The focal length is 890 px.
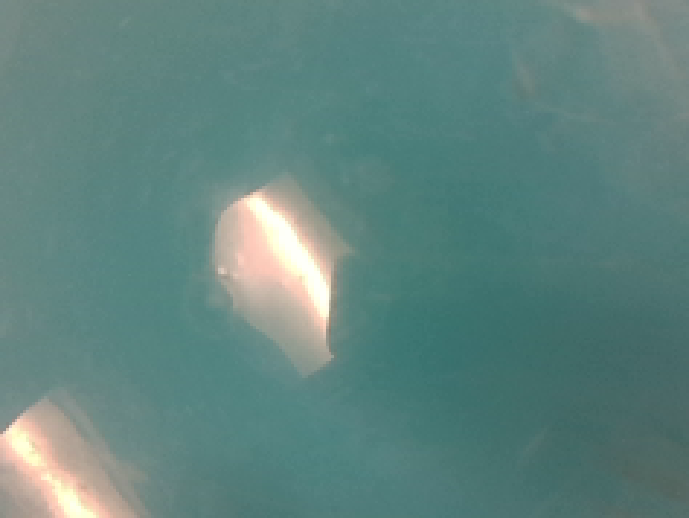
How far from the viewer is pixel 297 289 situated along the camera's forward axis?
125mm

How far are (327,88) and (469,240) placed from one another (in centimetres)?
2.8

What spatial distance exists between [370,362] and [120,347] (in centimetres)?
4.1

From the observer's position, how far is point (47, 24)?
138 mm

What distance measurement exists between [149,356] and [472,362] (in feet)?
0.164

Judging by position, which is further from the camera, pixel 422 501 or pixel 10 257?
pixel 10 257

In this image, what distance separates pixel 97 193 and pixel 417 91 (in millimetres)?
52

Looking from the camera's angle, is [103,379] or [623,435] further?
[103,379]

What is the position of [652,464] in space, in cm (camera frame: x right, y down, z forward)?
(3.8, 2.5, 10.8)

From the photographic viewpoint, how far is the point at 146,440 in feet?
0.446

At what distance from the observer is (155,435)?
0.135 m

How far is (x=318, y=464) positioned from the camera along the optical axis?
12.5 centimetres

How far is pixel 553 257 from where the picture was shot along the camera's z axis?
0.367 ft

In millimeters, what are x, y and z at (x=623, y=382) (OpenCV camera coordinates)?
(35, 15, 109)

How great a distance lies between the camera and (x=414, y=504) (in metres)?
0.120

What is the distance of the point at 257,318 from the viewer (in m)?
0.128

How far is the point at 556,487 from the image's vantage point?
113 millimetres

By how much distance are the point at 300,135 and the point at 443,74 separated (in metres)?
0.022

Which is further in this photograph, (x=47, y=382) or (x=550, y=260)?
(x=47, y=382)

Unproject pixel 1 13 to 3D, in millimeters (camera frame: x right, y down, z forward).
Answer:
(-53, -38, 141)

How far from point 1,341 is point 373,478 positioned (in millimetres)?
66
